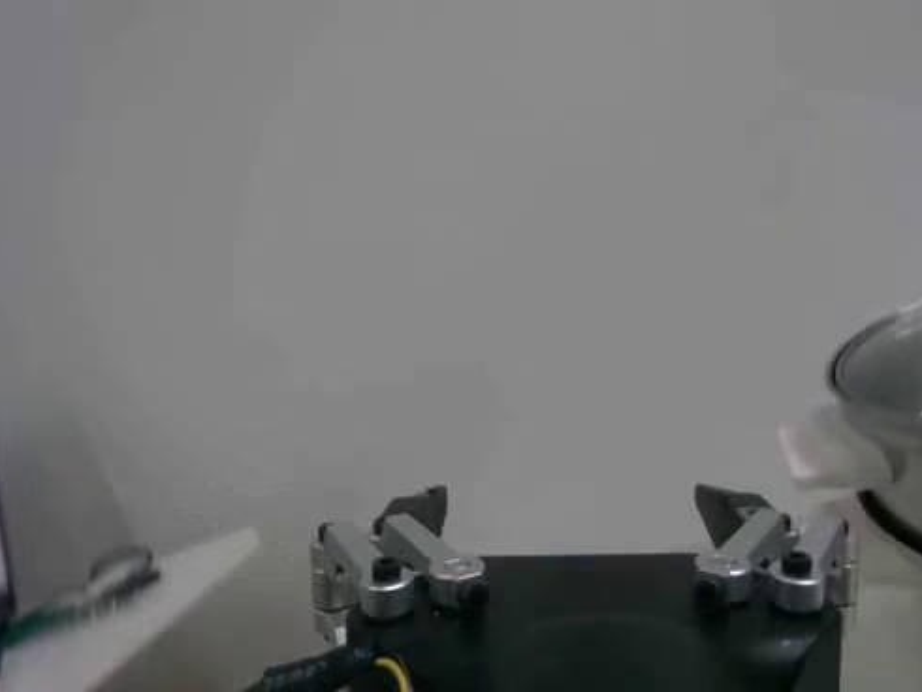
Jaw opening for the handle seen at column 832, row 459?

Something like 0.041 metres.

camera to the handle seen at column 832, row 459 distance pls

I'd say 0.314 metres.

